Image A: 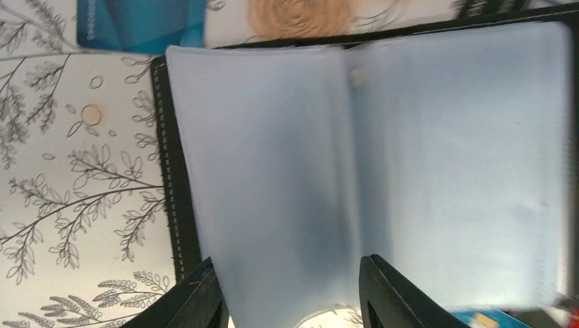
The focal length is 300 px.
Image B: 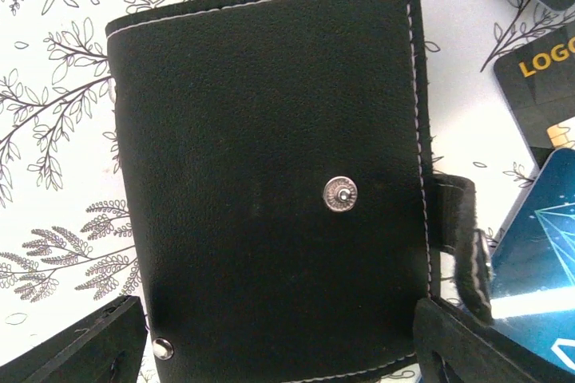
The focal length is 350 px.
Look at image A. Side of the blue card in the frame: left.
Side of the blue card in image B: right.
